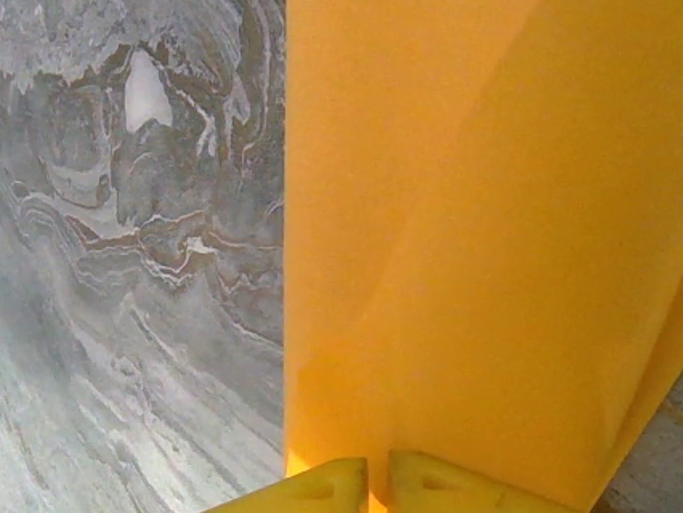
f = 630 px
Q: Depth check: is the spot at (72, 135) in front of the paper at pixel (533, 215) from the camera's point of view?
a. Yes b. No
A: b. No
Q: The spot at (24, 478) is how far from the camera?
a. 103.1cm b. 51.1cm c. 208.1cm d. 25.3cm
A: d. 25.3cm
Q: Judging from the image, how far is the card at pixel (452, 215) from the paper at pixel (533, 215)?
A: 1.1cm
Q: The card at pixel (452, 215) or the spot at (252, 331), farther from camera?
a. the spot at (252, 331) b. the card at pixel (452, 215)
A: a. the spot at (252, 331)
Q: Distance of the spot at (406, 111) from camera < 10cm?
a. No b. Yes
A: b. Yes
